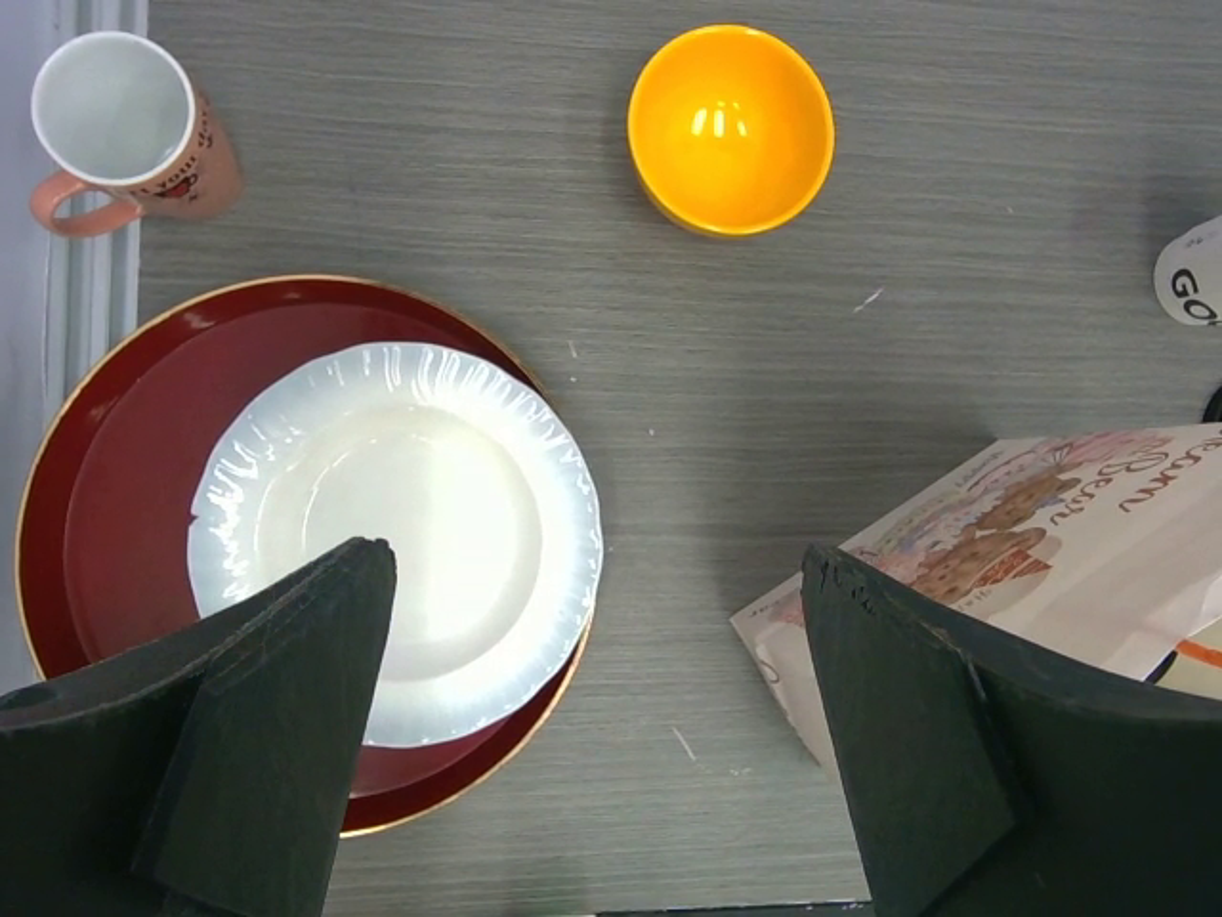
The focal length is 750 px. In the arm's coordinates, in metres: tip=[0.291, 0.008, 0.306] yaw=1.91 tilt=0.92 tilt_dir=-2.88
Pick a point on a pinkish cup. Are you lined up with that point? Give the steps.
Pinkish cup: at (128, 132)
Spot straight below the gripper: (548, 516)
Offset right in the picture ≈ -0.201 m
Offset up in the picture ≈ 0.183 m
Picture right, in the arm's axes = (cos(yaw), sin(yaw)) = (cos(1.91), sin(1.91)) = (-0.333, 0.943)
Picture up, in the arm's axes = (-sin(yaw), cos(yaw)) = (-0.943, -0.333)
Move = offset right * picture right + offset up * picture up = -0.201 * (-0.333, 0.943) + 0.183 * (-0.943, -0.333) = (-0.106, -0.250) m
Target = tip + move = (0.291, 0.008) + (-0.106, -0.250) = (0.185, -0.242) m
Distance to move = sqrt((-0.106)^2 + (-0.250)^2) = 0.272 m
Lined up (within 0.02 m)? 0.272 >= 0.02, so no
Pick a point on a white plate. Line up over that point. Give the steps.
White plate: at (413, 447)
Spot straight below the gripper: (548, 516)
Offset right in the picture ≈ -0.074 m
Offset up in the picture ≈ 0.037 m
Picture right, in the arm's axes = (cos(yaw), sin(yaw)) = (cos(1.91), sin(1.91)) = (-0.333, 0.943)
Picture up, in the arm's axes = (-sin(yaw), cos(yaw)) = (-0.943, -0.333)
Move = offset right * picture right + offset up * picture up = -0.074 * (-0.333, 0.943) + 0.037 * (-0.943, -0.333) = (-0.010, -0.082) m
Target = tip + move = (0.291, 0.008) + (-0.010, -0.082) = (0.281, -0.074) m
Distance to move = sqrt((-0.010)^2 + (-0.082)^2) = 0.083 m
Lined up to begin with (within 0.02 m)? 0.083 >= 0.02, so no
